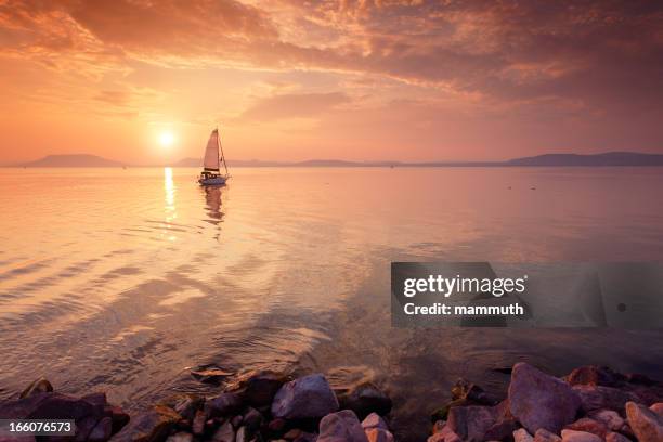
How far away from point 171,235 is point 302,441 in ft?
94.0

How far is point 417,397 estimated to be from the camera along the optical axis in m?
10.2

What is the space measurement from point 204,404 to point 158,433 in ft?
3.88

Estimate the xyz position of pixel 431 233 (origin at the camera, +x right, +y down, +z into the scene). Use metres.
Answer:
(8.99, 1.12, 35.53)

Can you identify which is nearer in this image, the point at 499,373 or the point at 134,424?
the point at 134,424

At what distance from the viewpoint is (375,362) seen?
39.4ft

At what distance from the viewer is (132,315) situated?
15156 millimetres

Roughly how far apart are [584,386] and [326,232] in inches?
1103

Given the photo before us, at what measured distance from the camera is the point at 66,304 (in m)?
16.0

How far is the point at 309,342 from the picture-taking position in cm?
1326

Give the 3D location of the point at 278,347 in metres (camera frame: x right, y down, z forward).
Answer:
(-1.71, 4.10, 12.86)

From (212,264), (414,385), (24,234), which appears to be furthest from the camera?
(24,234)

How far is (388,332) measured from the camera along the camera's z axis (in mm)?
14266

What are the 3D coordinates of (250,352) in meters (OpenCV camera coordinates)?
(-2.53, 4.13, 12.41)

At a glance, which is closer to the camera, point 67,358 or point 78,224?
point 67,358

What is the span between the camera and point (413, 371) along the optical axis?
11.5 meters

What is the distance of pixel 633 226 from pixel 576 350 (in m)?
35.4

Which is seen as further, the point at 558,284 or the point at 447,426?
the point at 558,284

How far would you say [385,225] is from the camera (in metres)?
40.2

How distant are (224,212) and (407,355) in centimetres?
4221

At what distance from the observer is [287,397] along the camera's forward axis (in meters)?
8.70

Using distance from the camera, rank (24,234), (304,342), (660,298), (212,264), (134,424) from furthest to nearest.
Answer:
1. (24,234)
2. (212,264)
3. (660,298)
4. (304,342)
5. (134,424)

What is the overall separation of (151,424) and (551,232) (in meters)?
38.1
